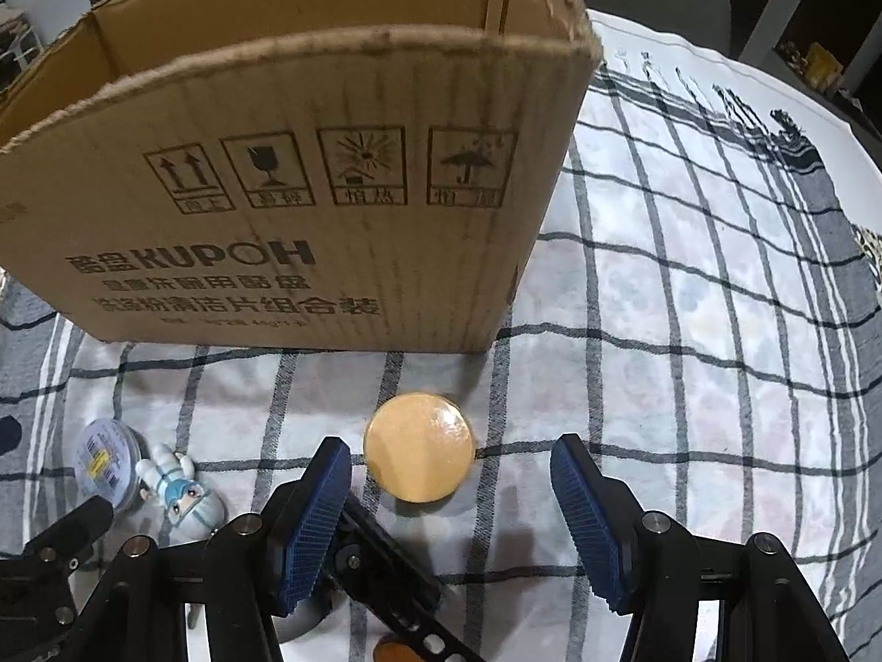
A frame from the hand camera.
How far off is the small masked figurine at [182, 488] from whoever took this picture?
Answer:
141 mm.
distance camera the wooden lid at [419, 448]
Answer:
139 mm.
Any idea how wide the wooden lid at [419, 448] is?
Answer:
39 mm.
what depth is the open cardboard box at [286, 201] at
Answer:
85 mm.
